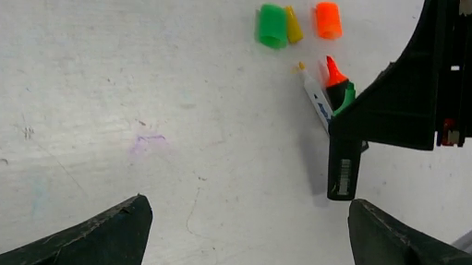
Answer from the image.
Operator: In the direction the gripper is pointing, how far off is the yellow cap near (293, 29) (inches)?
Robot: About 8.7in.
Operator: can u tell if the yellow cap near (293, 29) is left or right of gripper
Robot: Right.
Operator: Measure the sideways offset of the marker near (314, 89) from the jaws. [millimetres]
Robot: Right: 54mm.
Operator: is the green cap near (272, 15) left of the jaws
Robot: No.
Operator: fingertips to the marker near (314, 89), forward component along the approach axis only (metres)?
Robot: About 0.190m.
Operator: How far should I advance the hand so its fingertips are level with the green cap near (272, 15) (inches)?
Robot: About 8.4in.
